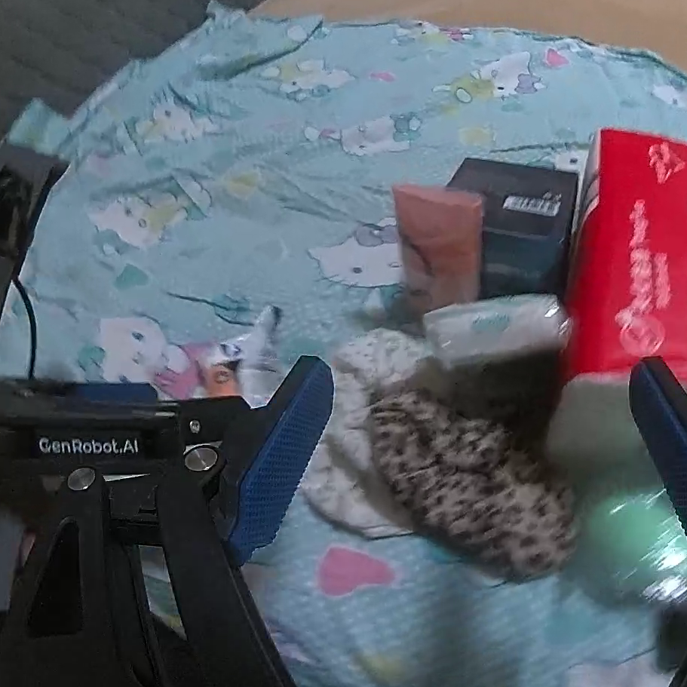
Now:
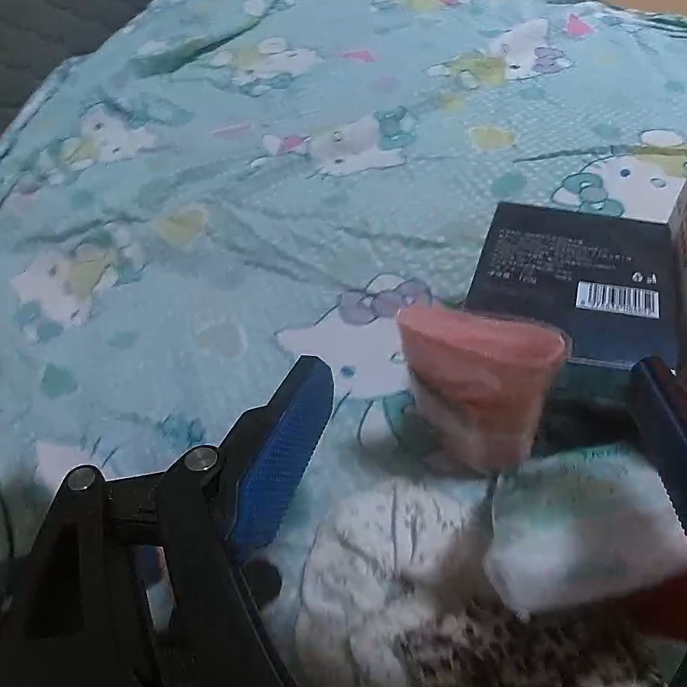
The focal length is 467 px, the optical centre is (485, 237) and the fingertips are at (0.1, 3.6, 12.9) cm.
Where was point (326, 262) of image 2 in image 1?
[349, 207]
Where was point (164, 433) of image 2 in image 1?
[216, 306]
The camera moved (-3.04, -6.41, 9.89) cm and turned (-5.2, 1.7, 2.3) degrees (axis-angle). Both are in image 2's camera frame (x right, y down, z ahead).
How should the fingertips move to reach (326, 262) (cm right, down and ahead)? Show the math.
In image 1: (349, 207)
Lens distortion: small
With the camera's turn undone = (349, 207) rotated by (5.2, -1.7, -2.3) degrees = (330, 170)
Shift in y = 170 - 262 = -92 px
Pixels from centre = 170 - 237 = -67 px
Depth = (focal length * move down - pixels from centre * move ahead) / shift = (467 * (-6.41) - (-67) * 9.89) / (-92) = (-2993.47 - (-662.63)) / (-92) = -2330.84 / (-92) = 25.3 cm
Right of the camera ~ -9.0 cm
Down from the camera ~ 1.4 cm
Offset = (right, down, depth) - fingertips = (-9.0, 1.4, 25.3) - (0.1, 3.6, 12.9) = (-9.1, -2.2, 12.4) cm
Between the fingers? no
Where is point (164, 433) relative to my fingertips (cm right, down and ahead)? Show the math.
In image 1: (216, 306)
Lens distortion: too large to triangulate
Depth ~ 17.0 cm
Right of the camera ~ -15.4 cm
Down from the camera ~ 9.4 cm
Offset = (right, down, depth) - fingertips = (-15.4, 9.4, 17.0) - (0.1, 3.6, 12.9) = (-15.5, 5.8, 4.1) cm
Between the fingers? no
